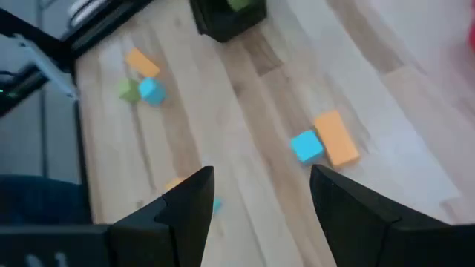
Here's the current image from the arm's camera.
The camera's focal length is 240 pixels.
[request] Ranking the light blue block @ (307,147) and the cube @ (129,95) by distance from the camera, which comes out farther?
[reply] The cube is the farther one.
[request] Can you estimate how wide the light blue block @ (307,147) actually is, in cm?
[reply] Best guess: 2.9 cm.
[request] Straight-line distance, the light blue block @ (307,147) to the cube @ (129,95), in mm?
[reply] Best guess: 326 mm.
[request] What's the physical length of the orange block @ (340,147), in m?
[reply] Estimated 0.060 m.
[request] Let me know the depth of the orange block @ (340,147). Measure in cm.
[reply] 26.1 cm or so.
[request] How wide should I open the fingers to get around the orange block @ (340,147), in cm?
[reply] About 2.9 cm, judging by the image.
